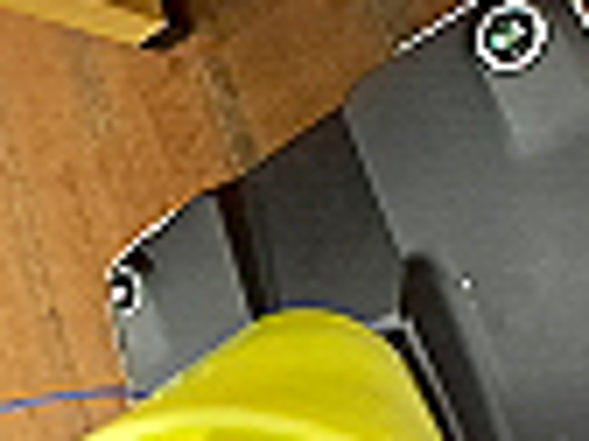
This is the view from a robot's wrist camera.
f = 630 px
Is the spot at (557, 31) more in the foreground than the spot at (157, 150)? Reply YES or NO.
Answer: YES
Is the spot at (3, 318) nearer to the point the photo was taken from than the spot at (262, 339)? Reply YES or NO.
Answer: NO
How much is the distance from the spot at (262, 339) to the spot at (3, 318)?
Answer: The straight-line distance between the spot at (262, 339) and the spot at (3, 318) is 56.9 inches.
